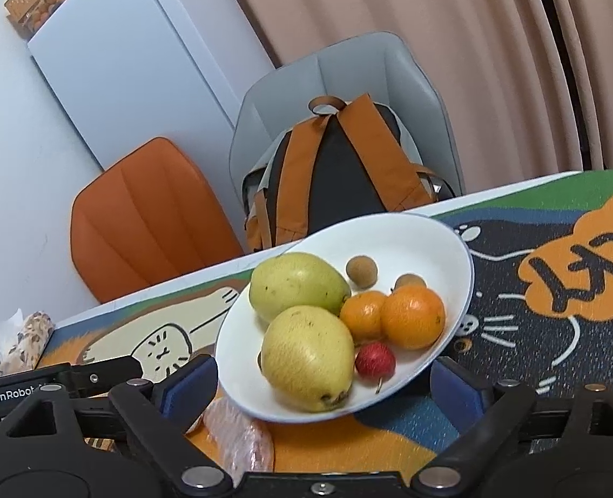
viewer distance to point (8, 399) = 14.6 cm
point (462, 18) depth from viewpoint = 111.3 cm
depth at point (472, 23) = 111.4 cm
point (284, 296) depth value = 29.5 cm
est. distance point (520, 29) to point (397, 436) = 136.1 cm
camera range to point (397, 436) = 21.9 cm
